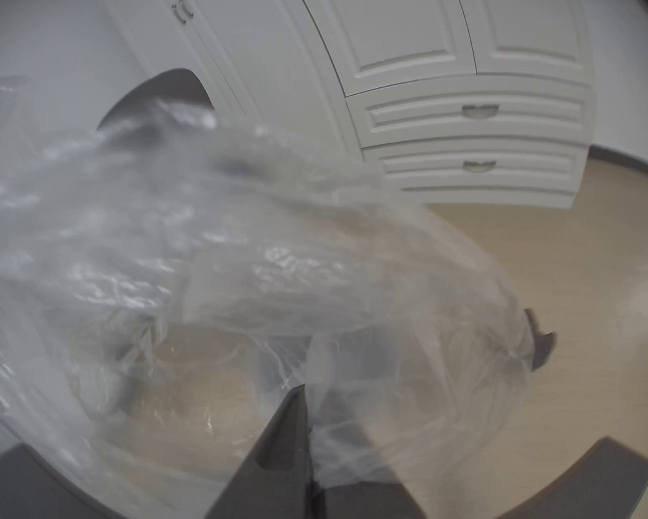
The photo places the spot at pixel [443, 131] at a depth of 22.2 inches.
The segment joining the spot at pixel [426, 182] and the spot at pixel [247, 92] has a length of 29.4 inches.
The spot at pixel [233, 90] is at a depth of 26.0 inches.
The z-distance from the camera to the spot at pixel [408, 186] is 30.5 inches.
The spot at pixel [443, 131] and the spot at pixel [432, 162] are 4.7 inches apart.
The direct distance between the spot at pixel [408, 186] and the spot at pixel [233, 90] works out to 30.4 inches.
